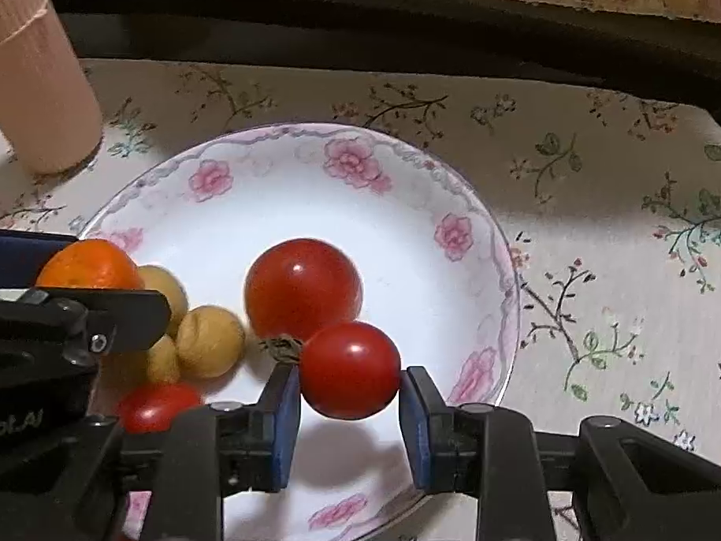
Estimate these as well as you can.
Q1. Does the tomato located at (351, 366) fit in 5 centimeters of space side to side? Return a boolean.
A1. true

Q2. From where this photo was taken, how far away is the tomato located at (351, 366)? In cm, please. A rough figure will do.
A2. around 14 centimeters

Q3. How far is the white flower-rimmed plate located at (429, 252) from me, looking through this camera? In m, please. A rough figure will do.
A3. around 0.23 meters

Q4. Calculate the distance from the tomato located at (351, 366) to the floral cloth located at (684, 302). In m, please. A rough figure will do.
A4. around 0.16 meters

